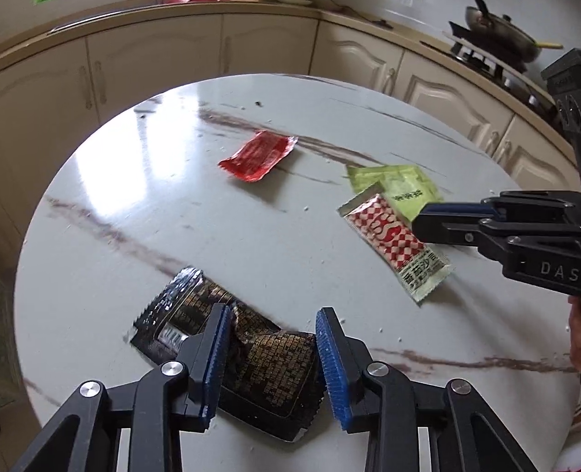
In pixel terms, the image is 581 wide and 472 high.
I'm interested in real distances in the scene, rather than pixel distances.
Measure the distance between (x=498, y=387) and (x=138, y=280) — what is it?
224mm

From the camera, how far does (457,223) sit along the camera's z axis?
0.151m

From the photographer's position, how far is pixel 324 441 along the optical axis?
10.3 centimetres

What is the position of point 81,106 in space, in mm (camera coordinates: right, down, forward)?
(-559, -362, 583)

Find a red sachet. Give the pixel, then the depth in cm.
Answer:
(258, 155), 21.6 cm

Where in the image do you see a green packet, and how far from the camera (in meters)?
(400,187), 0.215 meters

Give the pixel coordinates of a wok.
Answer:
(499, 33)

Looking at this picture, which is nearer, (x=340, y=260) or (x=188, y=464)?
(x=188, y=464)

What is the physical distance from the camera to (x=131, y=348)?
0.116 metres

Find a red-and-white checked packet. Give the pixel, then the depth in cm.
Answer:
(395, 239), 17.6 cm

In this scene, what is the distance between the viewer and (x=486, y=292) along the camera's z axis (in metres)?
0.178

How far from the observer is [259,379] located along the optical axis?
0.354 ft

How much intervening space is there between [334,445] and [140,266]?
13.5 centimetres

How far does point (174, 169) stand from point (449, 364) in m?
0.230

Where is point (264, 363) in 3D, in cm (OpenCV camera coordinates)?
(-1.0, 5.2, 11.1)

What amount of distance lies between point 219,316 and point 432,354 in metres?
0.117

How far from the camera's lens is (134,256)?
0.494 feet

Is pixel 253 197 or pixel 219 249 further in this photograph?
pixel 253 197

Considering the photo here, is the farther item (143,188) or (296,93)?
(296,93)

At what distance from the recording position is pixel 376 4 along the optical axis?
1187mm

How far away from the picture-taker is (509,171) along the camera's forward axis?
652 mm

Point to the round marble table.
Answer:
[141,216]

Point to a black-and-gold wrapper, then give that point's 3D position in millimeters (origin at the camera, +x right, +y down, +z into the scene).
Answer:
[265, 359], at (-10, 51, 112)
